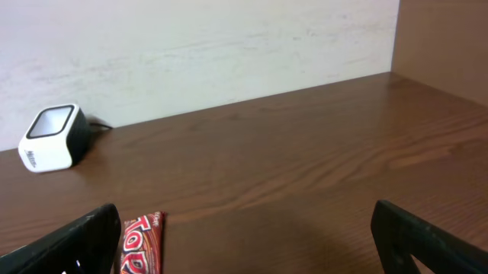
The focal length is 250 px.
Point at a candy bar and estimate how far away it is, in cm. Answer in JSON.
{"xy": [141, 243], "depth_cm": 26.3}
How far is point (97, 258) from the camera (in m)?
0.081
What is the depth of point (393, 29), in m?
0.584
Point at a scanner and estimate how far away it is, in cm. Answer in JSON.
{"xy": [52, 137], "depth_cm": 43.2}
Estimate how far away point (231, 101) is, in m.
0.598
